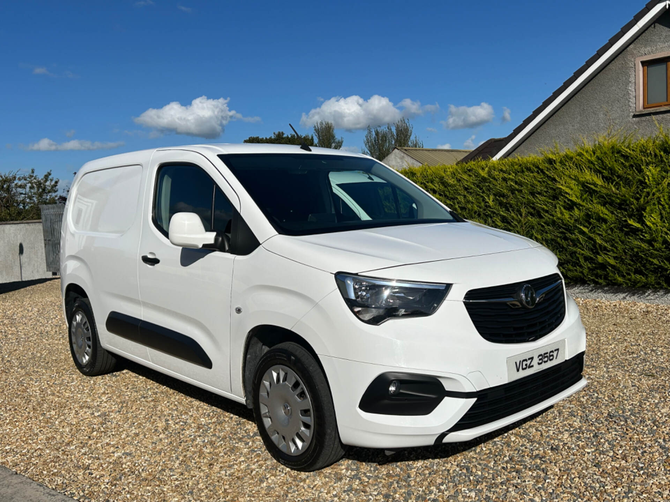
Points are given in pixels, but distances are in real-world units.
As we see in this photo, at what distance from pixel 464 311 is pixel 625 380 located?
2732mm

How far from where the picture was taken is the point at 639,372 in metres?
5.38

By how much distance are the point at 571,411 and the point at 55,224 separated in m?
16.4

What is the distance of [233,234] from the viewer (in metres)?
3.89

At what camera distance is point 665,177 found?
8.19 meters

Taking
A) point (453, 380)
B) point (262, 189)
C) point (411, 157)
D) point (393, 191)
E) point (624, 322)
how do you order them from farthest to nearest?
point (411, 157) > point (624, 322) > point (393, 191) > point (262, 189) > point (453, 380)

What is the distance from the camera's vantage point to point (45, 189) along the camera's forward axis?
26.4 meters

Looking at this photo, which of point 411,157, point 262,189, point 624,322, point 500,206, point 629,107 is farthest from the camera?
point 411,157

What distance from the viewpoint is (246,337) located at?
12.4 feet

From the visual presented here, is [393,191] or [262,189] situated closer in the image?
[262,189]

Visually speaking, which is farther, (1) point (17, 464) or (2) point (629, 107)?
(2) point (629, 107)

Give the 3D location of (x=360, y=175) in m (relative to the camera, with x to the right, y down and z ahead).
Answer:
(0.20, -0.58, 4.82)

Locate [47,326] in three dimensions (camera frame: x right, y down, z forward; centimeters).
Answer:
(-418, 110, 907)

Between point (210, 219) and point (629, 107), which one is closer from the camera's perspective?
point (210, 219)

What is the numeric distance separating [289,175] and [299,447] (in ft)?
6.03

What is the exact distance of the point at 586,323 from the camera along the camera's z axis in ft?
25.0

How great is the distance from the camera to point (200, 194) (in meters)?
4.34

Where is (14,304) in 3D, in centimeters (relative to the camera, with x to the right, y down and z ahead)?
(-602, 100, 1171)

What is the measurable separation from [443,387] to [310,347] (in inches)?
29.9

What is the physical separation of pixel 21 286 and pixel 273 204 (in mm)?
12956

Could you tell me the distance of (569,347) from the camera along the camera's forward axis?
3668mm

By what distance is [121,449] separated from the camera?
13.9 ft

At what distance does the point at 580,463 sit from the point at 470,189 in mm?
7580
